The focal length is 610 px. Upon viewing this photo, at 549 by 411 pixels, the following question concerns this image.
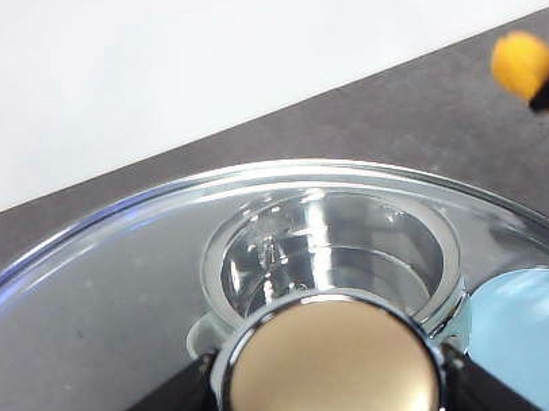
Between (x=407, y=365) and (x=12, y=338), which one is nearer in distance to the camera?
(x=407, y=365)

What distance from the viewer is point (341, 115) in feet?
3.177

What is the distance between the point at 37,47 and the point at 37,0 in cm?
5.9

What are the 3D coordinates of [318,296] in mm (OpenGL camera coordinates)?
(8, -17, -115)

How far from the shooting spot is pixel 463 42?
3.591 ft

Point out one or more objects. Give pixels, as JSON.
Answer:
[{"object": "lid", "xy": [92, 308]}]

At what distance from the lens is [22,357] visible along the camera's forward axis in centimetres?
17.8

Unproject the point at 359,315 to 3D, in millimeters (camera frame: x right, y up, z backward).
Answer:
(15, -20, -110)

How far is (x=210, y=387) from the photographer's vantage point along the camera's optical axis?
0.359 ft

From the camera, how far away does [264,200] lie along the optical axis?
19.8 cm

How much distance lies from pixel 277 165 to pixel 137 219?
47 millimetres

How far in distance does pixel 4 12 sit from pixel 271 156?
372 mm

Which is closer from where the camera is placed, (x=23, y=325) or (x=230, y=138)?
(x=23, y=325)

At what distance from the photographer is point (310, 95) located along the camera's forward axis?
103.3 centimetres

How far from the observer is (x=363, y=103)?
984 millimetres

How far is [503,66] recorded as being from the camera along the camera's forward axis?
1.478ft

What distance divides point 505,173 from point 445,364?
2.441 feet

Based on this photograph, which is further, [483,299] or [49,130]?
[49,130]
